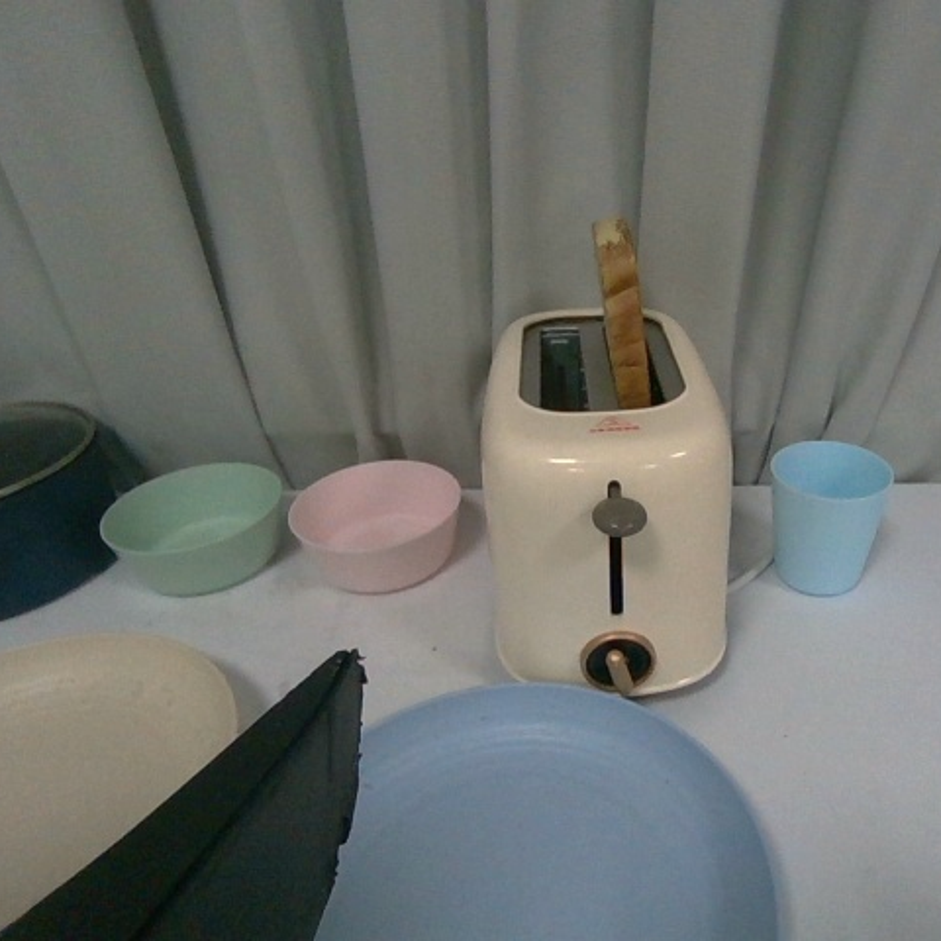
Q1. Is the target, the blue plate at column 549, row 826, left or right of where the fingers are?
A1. Left.

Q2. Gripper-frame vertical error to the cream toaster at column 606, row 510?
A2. Down: 0.119 m.

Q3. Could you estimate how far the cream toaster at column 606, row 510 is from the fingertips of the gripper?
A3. About 0.253 m.

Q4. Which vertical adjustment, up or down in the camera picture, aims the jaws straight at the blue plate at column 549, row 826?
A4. Down.

